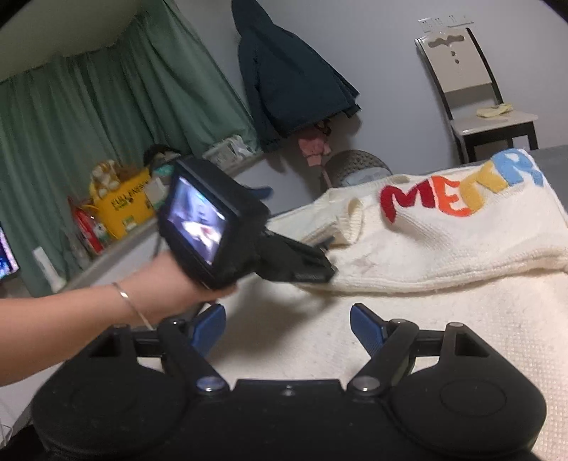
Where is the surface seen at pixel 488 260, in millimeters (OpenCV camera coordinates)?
(168, 14, 171)

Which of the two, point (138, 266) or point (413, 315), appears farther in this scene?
point (138, 266)

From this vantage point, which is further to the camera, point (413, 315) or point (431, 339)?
point (413, 315)

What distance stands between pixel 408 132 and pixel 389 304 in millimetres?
1485

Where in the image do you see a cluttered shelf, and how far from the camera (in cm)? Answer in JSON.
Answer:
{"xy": [120, 209], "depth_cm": 106.5}

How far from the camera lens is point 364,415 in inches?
1.80

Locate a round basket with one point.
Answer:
(355, 167)

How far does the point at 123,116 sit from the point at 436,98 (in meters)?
1.932

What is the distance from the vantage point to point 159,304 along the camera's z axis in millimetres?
184

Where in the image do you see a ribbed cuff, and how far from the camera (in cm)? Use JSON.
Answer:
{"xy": [355, 220], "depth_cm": 35.5}

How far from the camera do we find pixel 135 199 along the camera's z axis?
1.124 metres

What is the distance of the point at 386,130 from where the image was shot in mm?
1410

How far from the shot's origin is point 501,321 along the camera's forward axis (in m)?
0.137

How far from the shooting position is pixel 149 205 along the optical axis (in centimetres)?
119.4

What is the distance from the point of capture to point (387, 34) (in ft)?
3.461

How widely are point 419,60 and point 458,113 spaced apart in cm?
37.5

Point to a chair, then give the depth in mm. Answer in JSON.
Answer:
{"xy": [464, 72], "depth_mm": 926}

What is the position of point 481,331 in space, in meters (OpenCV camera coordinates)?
(0.141, 0.064, 0.144)

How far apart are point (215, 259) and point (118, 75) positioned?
1.934m

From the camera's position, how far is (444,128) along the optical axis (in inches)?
48.42

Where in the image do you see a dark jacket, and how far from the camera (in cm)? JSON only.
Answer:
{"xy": [284, 78], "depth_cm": 111.9}

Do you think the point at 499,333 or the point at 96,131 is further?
the point at 96,131
